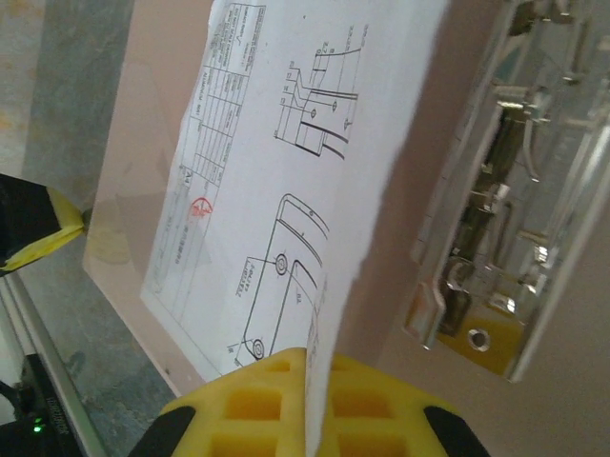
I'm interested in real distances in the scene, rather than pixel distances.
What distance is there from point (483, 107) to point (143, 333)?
218mm

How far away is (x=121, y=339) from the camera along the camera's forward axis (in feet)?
0.818

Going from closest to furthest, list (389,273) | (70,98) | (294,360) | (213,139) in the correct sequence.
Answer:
(294,360), (389,273), (213,139), (70,98)

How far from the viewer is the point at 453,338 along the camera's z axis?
4.00 inches

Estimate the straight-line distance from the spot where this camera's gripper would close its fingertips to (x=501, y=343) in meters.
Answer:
0.049

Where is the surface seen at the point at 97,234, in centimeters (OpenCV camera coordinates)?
(-16.1, 0.7, 28.3)

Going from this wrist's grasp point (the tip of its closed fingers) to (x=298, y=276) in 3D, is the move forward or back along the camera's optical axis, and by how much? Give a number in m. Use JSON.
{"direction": "forward", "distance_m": 0.054}

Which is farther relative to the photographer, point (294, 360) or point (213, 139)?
point (213, 139)

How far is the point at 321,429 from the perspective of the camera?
57mm

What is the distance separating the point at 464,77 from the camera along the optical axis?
0.343ft

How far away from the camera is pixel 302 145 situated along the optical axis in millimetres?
150

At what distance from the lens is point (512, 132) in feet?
0.311

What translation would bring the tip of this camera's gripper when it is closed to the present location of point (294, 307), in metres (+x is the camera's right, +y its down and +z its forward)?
(-0.006, -0.002, 0.054)

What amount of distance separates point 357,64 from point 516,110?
60mm

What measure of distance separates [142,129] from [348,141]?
0.541 feet

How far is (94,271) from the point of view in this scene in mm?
282

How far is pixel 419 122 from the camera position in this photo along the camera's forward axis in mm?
114

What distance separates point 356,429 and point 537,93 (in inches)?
3.49

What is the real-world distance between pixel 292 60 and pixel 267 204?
62 millimetres

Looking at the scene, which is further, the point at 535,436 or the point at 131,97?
the point at 131,97

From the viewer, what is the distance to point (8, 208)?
248 mm

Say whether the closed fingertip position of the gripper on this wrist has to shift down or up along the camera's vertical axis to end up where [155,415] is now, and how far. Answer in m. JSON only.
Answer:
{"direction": "down", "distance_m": 0.076}

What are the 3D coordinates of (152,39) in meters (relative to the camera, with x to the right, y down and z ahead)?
(-0.100, -0.119, 0.237)

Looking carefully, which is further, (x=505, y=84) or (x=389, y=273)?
(x=389, y=273)

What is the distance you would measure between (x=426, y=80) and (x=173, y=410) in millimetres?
109

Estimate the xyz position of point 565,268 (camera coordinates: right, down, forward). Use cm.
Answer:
(6.0, 1.0, 8.7)

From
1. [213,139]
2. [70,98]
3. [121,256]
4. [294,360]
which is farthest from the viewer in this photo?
[70,98]
